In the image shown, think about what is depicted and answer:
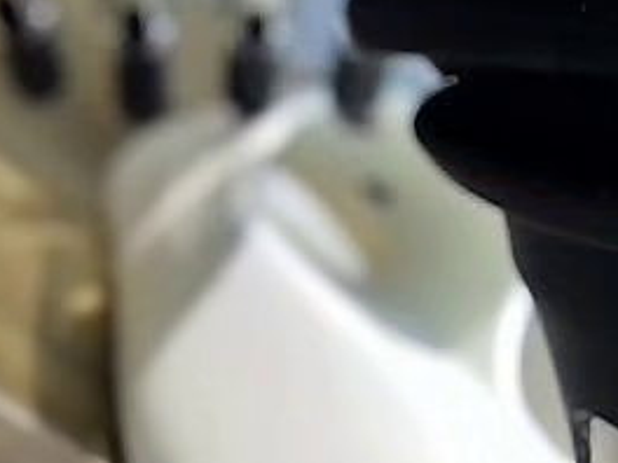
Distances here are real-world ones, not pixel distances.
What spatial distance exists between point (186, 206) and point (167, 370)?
0.046 metres

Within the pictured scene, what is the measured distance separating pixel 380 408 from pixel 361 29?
0.108 m

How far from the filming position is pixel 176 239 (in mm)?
186

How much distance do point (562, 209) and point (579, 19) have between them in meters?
0.019

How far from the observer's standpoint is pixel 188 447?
16.0 cm

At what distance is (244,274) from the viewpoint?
0.587ft

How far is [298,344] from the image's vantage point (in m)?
0.173

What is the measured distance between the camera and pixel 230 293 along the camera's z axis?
0.176m

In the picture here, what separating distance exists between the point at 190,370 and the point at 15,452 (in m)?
0.043

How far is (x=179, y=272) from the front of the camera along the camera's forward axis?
0.590 feet

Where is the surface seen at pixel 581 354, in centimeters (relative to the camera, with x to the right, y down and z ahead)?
(3.4, 1.5, 9.6)

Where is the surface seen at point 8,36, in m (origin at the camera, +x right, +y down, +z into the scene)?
(-0.058, -0.038, 0.137)

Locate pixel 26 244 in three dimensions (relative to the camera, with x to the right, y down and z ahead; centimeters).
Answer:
(-7.0, 0.3, 17.6)

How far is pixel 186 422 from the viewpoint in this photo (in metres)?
0.162

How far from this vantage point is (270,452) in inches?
6.36

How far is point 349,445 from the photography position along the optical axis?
0.540ft
